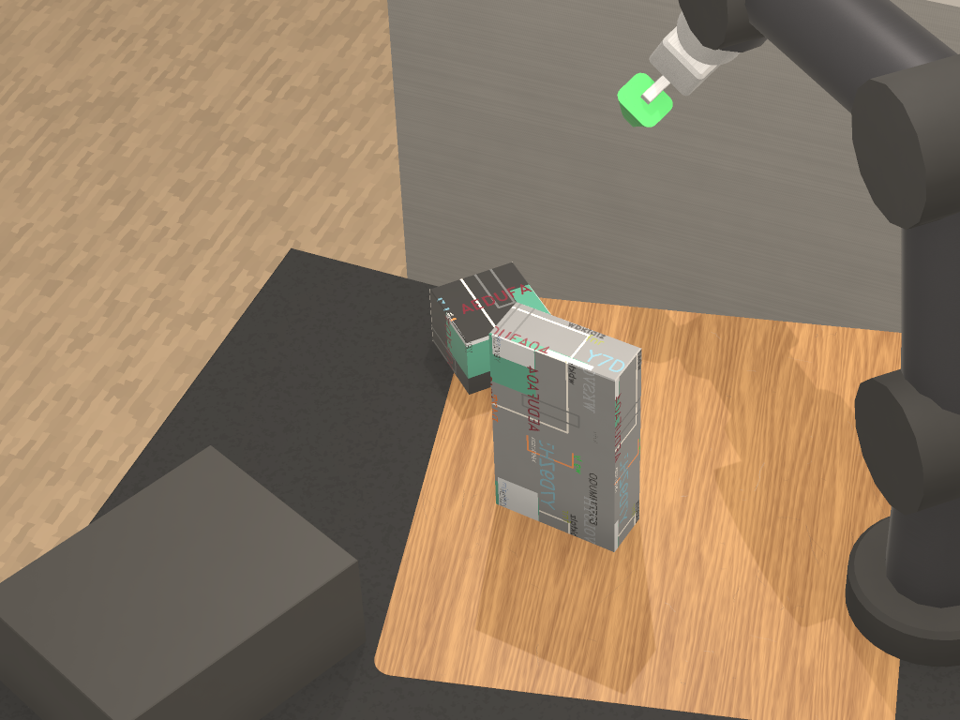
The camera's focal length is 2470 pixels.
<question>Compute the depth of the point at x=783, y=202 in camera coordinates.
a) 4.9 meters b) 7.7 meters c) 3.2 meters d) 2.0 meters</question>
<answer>d</answer>
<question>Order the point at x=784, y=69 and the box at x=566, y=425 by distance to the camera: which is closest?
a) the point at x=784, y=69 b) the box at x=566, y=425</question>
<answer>b</answer>
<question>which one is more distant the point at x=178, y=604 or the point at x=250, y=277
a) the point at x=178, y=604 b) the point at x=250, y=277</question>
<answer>b</answer>
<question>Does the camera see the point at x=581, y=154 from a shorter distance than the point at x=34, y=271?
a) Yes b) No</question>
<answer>a</answer>
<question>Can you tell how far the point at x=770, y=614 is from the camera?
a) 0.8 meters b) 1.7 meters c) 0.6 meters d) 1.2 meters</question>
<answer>b</answer>
